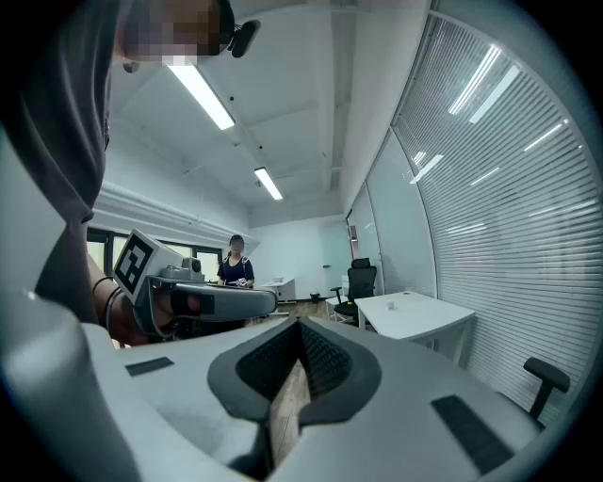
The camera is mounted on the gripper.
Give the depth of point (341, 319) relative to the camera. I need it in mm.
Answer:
2346 mm
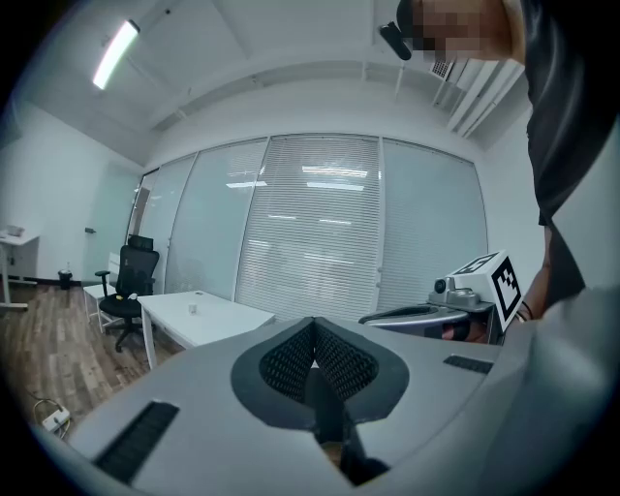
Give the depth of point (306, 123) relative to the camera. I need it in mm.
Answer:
1220 mm
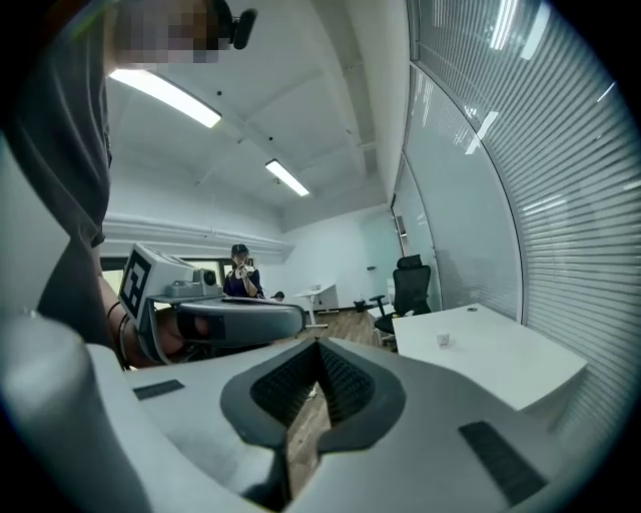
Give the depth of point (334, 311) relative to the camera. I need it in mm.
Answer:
3766 mm
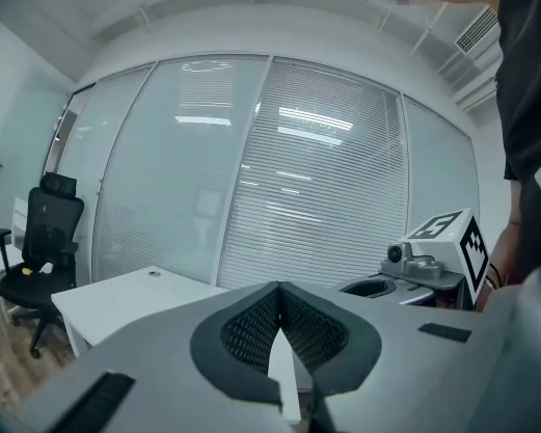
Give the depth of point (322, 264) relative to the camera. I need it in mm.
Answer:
800 mm
